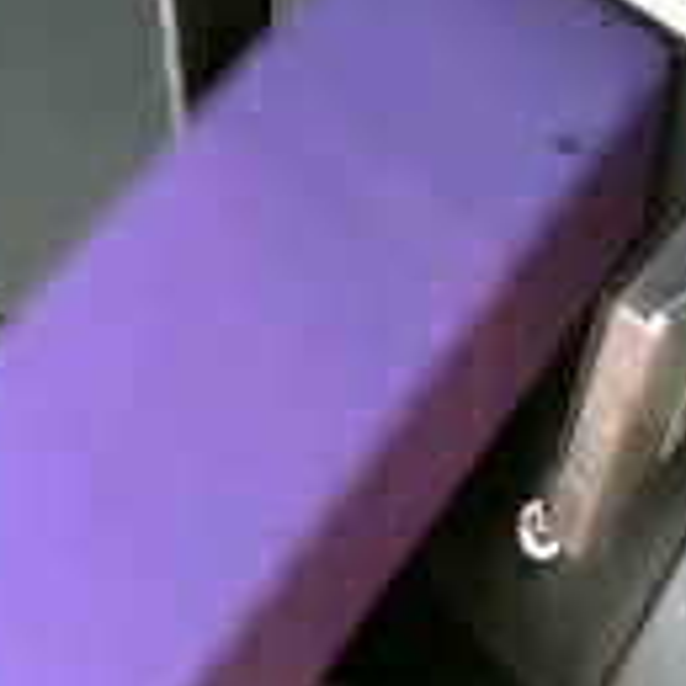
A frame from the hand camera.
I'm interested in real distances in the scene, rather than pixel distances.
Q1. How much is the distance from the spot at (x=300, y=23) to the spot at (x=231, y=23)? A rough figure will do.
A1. 0.02 meters

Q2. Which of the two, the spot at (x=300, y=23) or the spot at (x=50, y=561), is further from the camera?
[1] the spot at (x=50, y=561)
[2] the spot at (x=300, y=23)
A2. 2

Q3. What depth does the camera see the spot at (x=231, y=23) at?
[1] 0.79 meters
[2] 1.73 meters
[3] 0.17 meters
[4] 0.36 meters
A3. 3

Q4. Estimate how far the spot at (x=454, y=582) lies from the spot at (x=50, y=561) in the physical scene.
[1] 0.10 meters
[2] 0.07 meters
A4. 1

